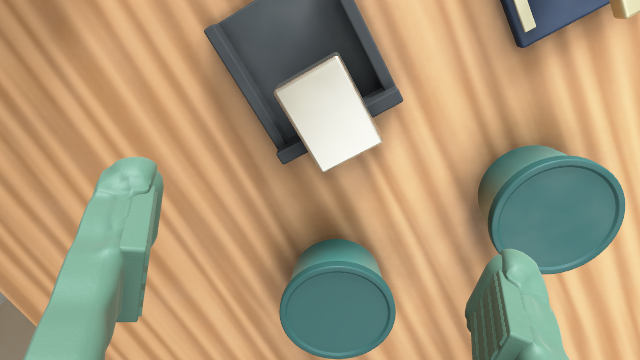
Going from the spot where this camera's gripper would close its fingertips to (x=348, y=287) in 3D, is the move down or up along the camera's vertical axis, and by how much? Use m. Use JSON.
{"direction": "down", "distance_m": 0.074}

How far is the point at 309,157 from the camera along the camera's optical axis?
384 mm

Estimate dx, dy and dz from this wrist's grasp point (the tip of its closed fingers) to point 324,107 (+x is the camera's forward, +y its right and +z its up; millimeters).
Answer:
(178, 2, 73)

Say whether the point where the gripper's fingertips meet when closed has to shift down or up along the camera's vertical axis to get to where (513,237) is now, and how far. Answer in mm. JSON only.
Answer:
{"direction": "down", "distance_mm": 27}

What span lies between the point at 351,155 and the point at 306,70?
7.2 centimetres

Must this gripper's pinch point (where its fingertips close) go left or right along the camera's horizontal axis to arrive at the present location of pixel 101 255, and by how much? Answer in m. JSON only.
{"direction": "left", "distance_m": 0.047}

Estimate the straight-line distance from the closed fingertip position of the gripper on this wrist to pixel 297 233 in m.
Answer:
0.284

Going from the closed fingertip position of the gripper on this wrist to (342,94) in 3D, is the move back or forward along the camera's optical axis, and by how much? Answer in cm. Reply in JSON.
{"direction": "forward", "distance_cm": 17.4}

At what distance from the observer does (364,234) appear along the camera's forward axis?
414 millimetres

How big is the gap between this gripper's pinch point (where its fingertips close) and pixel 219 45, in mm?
238

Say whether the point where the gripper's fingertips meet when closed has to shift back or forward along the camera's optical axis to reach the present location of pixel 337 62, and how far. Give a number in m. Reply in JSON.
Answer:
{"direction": "forward", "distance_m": 0.165}

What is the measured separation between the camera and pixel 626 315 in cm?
44.7

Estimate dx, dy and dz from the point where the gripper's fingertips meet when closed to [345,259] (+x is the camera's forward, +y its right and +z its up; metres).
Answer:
(0.243, 0.021, -0.051)

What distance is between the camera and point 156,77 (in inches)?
14.13

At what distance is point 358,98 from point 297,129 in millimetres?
51

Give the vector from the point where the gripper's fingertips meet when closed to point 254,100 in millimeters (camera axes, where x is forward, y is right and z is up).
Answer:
(205, -54, 84)

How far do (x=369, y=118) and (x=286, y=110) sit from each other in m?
0.062

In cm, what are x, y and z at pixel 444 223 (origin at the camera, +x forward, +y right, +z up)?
(40.8, 12.0, -4.2)

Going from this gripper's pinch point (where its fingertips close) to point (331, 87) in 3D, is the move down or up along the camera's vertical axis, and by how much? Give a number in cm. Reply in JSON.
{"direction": "up", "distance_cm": 8.7}

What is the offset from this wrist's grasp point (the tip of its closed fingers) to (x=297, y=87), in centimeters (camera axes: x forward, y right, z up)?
(17.2, -1.8, 8.7)
